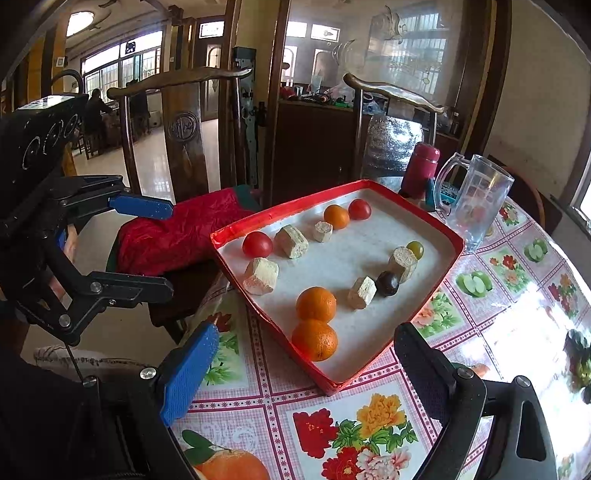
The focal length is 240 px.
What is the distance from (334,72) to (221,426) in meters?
1.60

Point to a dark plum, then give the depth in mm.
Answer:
[387, 283], 229 mm

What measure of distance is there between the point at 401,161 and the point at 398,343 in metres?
0.78

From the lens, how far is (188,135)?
24.66 inches

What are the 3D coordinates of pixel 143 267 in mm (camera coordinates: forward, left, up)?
(493, 376, -60)

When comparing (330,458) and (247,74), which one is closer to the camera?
(330,458)

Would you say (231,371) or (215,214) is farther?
(215,214)

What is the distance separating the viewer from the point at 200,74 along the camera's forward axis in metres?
0.54

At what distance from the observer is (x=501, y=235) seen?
344 millimetres

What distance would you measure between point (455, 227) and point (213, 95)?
389.3cm

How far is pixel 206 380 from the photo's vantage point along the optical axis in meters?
0.16

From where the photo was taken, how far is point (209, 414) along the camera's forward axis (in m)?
0.13

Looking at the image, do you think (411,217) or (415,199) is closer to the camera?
(411,217)

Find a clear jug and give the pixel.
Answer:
(477, 201)

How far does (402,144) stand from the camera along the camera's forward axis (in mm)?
699

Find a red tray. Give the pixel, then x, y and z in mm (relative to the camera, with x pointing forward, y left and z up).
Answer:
(356, 307), at (218, -59, -66)

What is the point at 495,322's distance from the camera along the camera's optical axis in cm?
21.1

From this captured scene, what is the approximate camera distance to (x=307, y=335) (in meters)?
0.17

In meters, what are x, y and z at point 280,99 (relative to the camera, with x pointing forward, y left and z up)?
(1.035, 0.082, 0.708)

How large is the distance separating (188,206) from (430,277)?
25.56 inches
